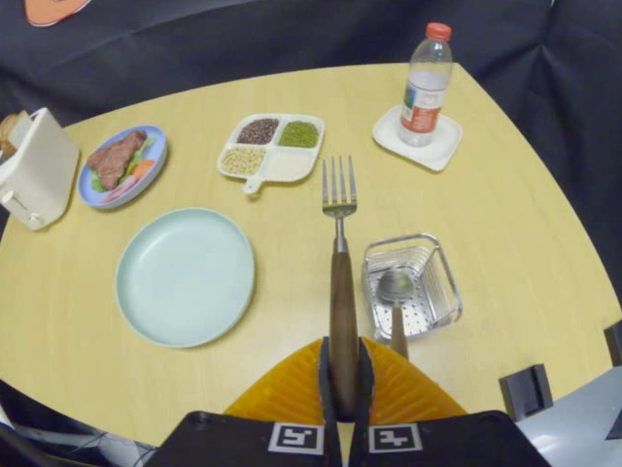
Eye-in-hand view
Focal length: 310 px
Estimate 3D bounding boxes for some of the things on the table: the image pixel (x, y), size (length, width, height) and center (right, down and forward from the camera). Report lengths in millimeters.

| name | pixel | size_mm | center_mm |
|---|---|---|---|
| white divided dish | [281, 164] | [156, 150, 19] | [-67, -126, 482] |

